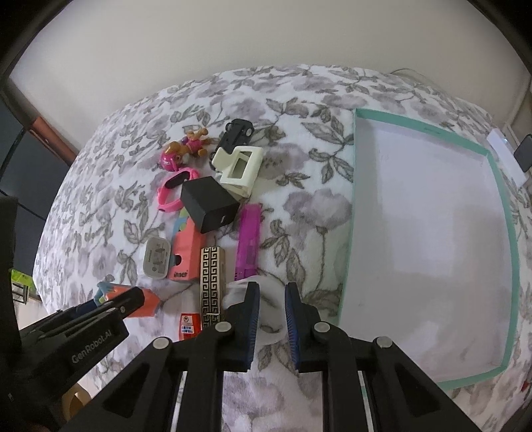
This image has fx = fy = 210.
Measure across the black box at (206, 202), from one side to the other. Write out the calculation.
Physical size: about 4.5 cm
Edge pixels: (188, 213), (227, 191)
Size in the image = sqrt((227 - 188)^2 + (213 - 191)^2) = 45 px
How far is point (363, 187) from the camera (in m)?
0.20
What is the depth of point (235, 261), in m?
0.20
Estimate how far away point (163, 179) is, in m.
0.27
